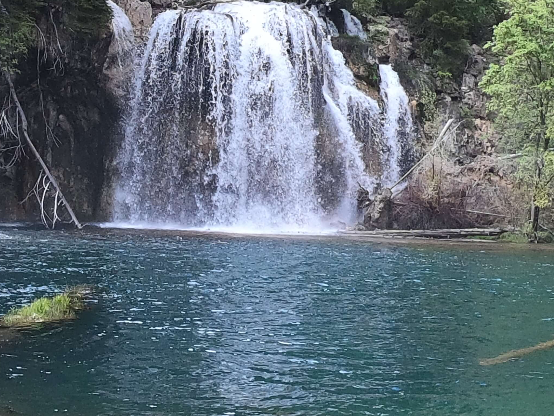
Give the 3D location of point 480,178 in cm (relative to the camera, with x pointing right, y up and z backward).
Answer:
(816, 115, -3361)

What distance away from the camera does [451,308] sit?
16.3m

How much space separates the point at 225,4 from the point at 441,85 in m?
11.2

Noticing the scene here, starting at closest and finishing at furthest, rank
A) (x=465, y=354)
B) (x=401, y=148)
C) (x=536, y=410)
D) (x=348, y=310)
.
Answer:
(x=536, y=410) < (x=465, y=354) < (x=348, y=310) < (x=401, y=148)

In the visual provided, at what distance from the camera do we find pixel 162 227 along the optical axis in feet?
108

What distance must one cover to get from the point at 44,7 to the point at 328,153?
1342 cm

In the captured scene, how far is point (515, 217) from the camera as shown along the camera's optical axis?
33.2 meters

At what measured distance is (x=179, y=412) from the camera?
9032mm

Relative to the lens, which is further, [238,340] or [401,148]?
[401,148]

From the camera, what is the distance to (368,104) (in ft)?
119

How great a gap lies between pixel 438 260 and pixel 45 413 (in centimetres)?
1720

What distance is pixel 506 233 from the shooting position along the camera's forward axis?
32.7 meters

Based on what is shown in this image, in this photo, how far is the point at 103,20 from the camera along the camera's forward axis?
1302 inches

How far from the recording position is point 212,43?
34.2 meters

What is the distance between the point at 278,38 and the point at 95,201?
10.7 metres

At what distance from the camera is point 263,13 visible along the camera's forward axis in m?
35.1

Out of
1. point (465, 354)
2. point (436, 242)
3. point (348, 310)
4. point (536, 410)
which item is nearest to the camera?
point (536, 410)

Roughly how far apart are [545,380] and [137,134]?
2626 cm

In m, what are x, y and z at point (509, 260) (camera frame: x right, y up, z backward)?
(6.98, -1.61, -24.99)

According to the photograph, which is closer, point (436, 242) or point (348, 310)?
point (348, 310)

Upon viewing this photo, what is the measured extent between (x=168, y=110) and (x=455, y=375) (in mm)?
25120

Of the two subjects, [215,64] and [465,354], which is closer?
[465,354]

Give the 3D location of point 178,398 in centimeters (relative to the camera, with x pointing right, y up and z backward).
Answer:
(-119, -232, -955)
